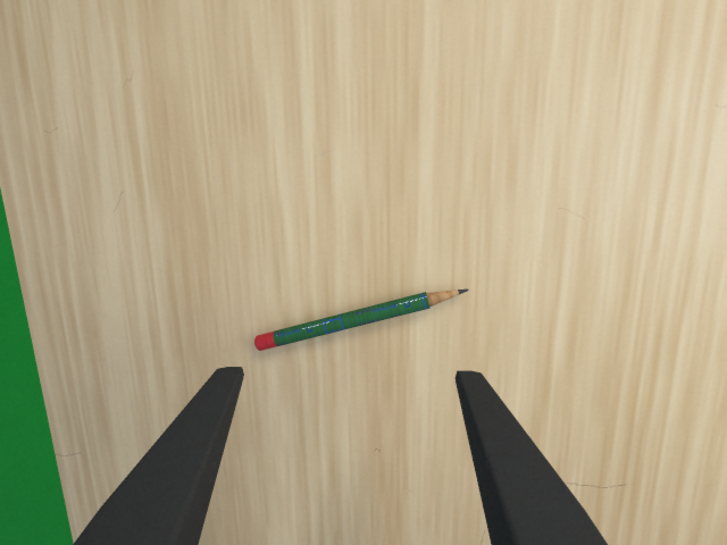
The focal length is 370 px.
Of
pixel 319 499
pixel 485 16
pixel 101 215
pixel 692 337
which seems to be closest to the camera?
pixel 485 16

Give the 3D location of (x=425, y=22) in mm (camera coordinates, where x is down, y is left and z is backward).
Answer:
(-123, -30, -183)

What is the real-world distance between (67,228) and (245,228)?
0.111 metres

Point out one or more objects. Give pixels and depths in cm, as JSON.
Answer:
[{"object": "pen", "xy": [353, 319], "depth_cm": 20.8}]

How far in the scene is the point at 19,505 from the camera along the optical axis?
56.78 inches

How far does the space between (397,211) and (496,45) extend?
93 millimetres

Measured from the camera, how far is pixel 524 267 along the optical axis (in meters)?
0.202

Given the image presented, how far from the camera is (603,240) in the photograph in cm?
19.5

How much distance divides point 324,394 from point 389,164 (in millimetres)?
141

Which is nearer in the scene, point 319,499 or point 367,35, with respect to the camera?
point 367,35

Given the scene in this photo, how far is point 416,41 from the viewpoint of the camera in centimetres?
18.5

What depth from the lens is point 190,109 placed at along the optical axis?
0.203 meters

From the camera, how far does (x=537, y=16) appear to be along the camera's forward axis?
17.8 centimetres

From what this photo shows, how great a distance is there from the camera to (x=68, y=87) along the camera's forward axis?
0.207m

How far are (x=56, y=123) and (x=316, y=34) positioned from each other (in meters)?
0.157

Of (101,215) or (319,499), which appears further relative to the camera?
(319,499)

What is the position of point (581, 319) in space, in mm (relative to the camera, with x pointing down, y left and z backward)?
(26, -119, -204)

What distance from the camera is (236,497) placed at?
9.89 inches
